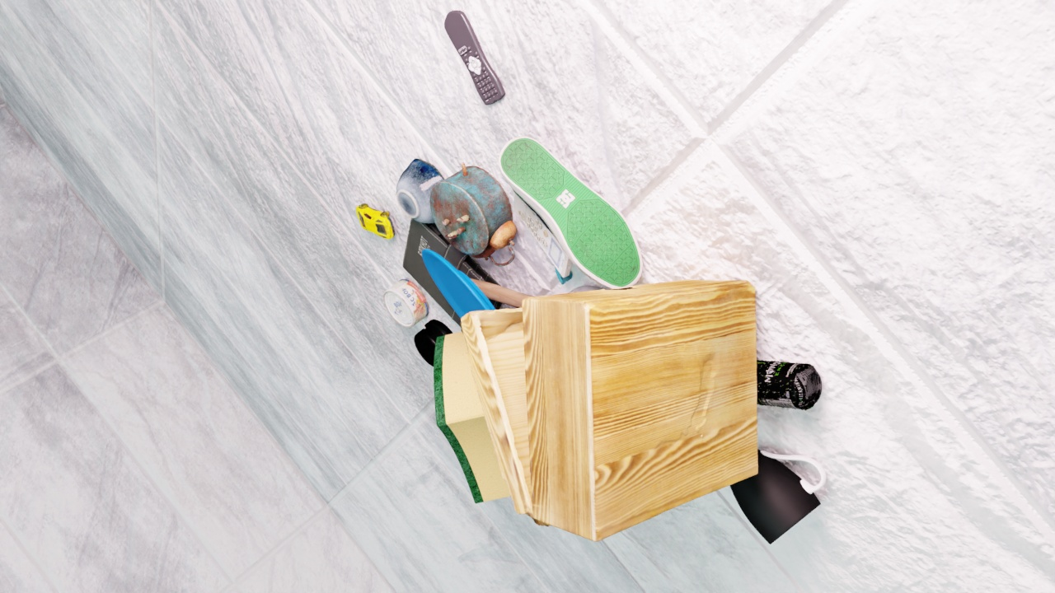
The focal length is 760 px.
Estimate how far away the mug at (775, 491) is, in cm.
96.1
